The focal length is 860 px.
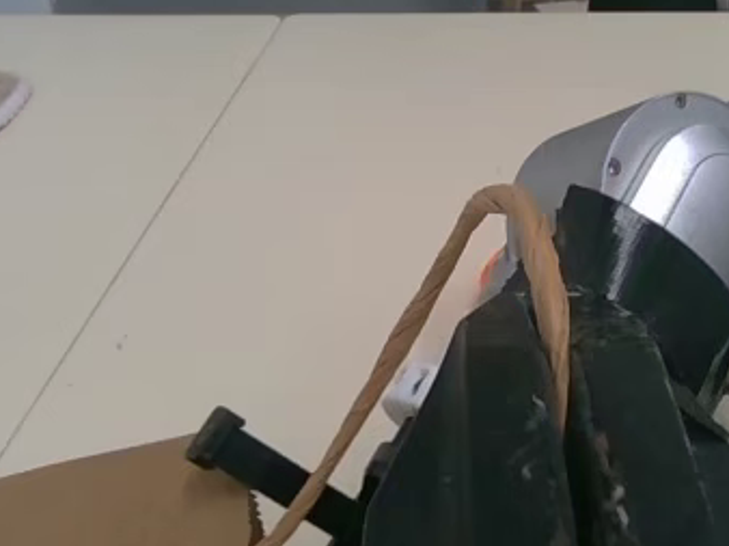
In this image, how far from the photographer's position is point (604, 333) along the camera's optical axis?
2.93 inches

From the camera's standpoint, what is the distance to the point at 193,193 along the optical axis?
1.691 feet

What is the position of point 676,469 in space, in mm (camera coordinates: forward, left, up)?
(61, -23, -14)

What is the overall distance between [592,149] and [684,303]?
0.046 meters

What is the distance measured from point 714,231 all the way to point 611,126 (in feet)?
0.119

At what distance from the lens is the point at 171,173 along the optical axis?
1.766ft

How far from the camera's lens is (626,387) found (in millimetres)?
68

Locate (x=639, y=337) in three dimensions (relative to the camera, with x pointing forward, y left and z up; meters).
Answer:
(0.074, -0.024, -0.006)

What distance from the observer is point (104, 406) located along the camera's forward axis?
0.382m

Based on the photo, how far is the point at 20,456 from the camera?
1.200 feet

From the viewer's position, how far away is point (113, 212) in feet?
1.674

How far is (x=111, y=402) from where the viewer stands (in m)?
0.383

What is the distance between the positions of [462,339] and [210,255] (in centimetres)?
39.7

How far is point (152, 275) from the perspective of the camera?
1.490 ft

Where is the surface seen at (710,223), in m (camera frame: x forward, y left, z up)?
(0.190, -0.079, 0.011)
